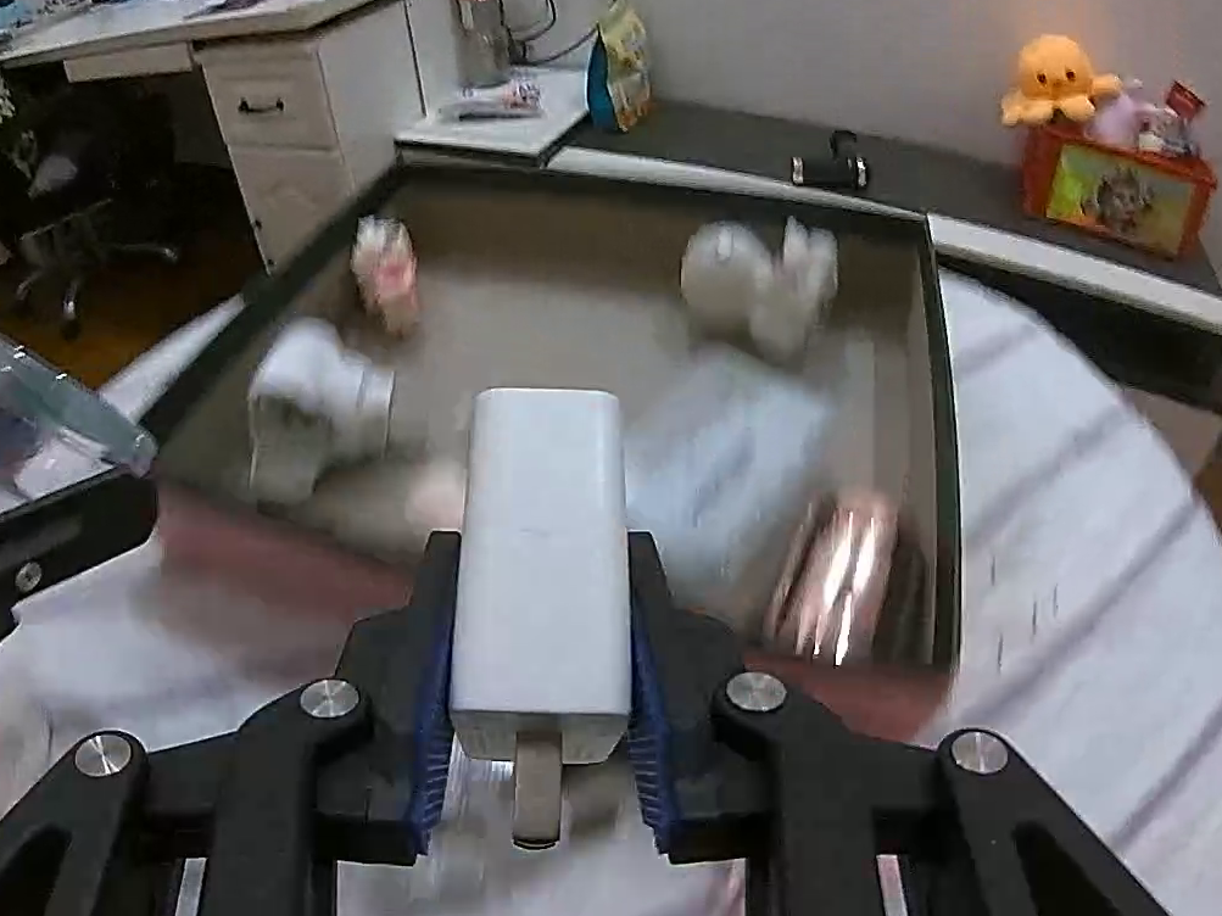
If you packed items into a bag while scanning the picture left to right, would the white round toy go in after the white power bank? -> no
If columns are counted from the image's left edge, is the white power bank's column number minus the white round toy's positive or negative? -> positive
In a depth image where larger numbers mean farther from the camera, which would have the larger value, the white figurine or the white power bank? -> the white figurine
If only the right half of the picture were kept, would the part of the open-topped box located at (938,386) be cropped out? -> no
